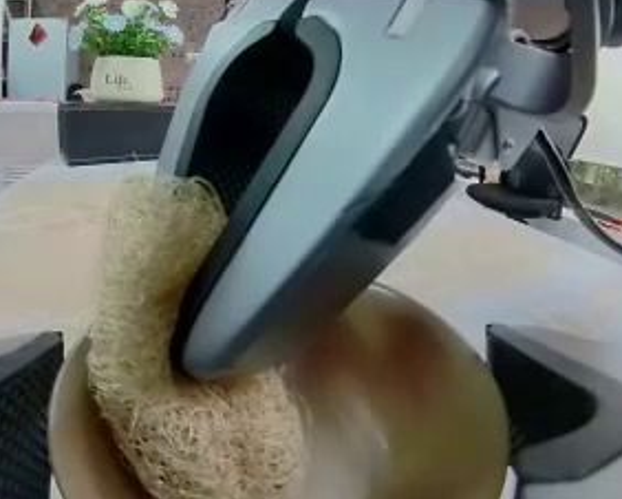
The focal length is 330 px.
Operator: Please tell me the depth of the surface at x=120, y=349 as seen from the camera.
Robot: 8.4cm
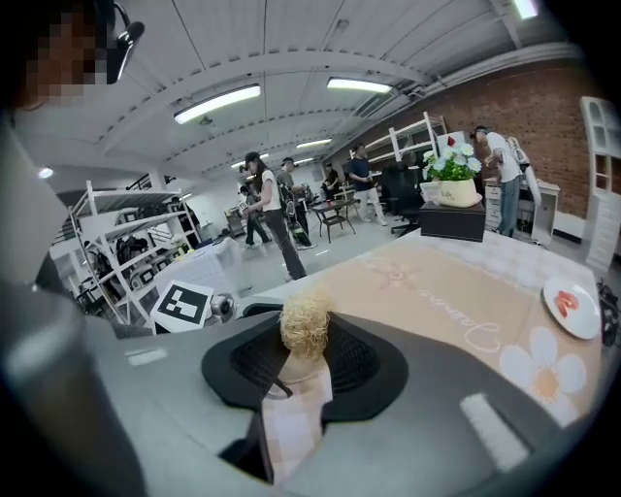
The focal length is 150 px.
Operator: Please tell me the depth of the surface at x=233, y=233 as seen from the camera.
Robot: 463.3cm
